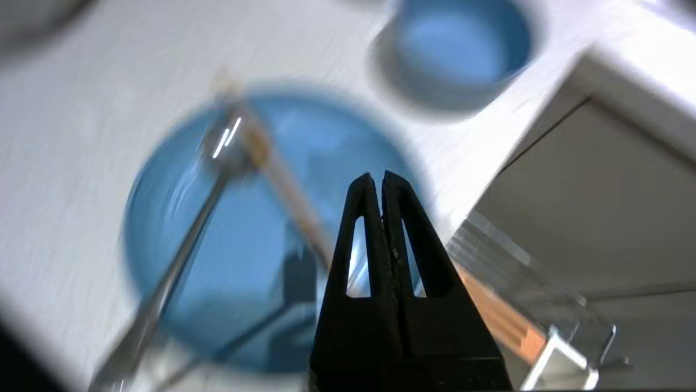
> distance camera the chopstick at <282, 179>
The depth is 27.7 centimetres.
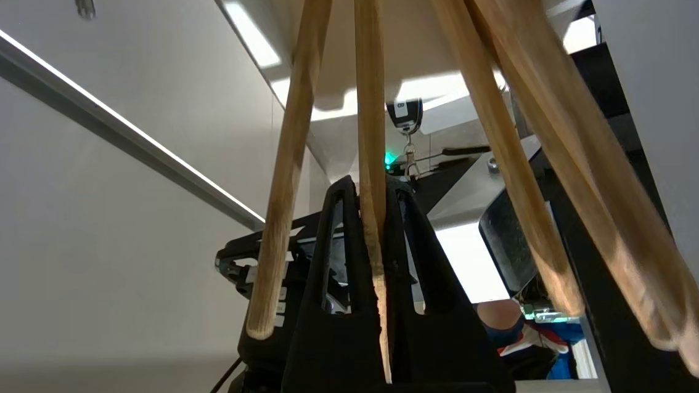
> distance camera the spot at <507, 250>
The depth is 32.5 centimetres.
